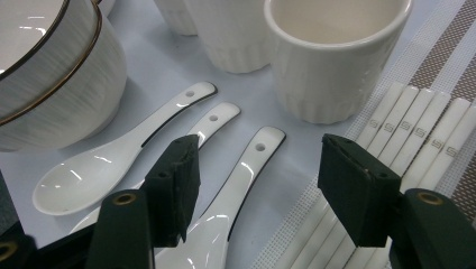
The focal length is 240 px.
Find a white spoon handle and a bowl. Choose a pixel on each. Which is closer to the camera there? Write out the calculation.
White spoon handle: at (202, 90), depth ≈ 17.8 cm
Bowl: at (74, 109), depth ≈ 13.8 cm
Depths: 13.8 < 17.8
Closer to the camera: bowl
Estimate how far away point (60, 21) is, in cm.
11.5
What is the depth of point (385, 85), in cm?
15.9
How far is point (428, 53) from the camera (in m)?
0.16
